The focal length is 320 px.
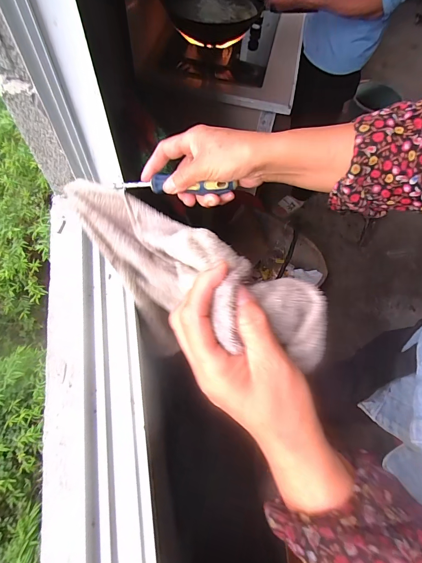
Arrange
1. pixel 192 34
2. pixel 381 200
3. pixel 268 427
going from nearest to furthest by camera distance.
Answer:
pixel 268 427
pixel 381 200
pixel 192 34

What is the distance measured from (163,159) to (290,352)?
0.836 feet

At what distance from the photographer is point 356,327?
5.524ft

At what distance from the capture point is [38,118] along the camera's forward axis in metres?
0.447

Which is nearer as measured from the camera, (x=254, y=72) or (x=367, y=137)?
(x=367, y=137)

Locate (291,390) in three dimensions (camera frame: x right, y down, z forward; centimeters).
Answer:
(5.1, 7.0, 20.5)

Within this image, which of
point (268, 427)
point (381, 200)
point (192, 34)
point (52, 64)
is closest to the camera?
point (268, 427)

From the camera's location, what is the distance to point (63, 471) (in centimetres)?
38.8

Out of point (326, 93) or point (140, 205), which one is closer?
point (140, 205)

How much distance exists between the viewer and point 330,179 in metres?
0.325

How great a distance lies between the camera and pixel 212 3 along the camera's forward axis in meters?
1.077

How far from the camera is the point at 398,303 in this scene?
165.7cm

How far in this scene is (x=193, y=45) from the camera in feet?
3.595

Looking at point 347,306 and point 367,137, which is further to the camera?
point 347,306

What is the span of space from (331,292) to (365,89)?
1.225m

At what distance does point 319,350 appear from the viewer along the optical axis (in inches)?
9.69

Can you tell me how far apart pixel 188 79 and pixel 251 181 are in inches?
39.89

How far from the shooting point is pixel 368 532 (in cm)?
18.8

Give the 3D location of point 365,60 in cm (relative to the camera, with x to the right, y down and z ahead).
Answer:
(52.5, -75.1, 108.0)

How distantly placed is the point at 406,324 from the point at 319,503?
5.603 feet

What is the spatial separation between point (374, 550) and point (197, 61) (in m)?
1.335

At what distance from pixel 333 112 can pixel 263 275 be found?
742 mm

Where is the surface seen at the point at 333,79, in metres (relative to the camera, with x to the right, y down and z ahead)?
(0.452, -0.744, 1.171)
